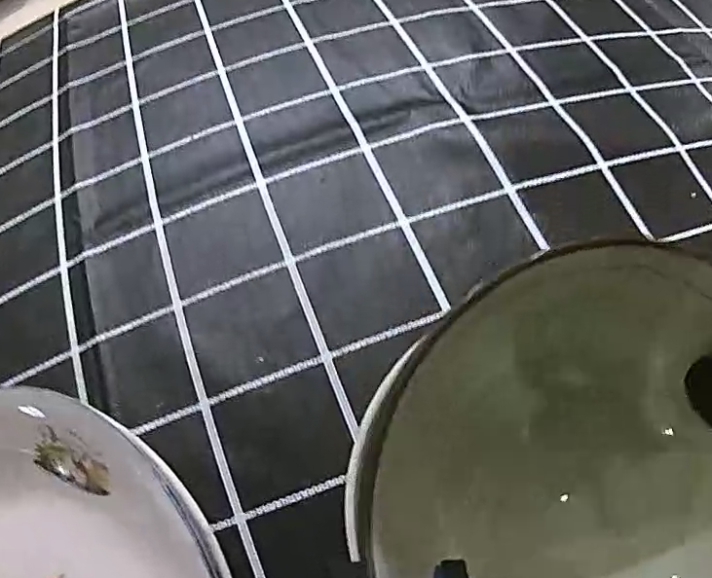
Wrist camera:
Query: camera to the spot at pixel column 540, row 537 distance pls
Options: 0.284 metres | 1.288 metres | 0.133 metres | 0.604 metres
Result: 0.133 metres
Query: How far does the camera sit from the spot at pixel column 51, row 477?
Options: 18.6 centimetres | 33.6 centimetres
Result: 18.6 centimetres
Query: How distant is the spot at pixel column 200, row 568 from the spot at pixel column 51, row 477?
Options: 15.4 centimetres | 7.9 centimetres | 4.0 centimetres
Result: 7.9 centimetres
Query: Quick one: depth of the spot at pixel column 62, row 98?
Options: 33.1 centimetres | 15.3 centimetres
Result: 33.1 centimetres
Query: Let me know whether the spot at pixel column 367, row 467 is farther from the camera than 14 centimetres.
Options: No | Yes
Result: No
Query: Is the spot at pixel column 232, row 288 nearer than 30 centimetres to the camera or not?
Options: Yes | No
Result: Yes
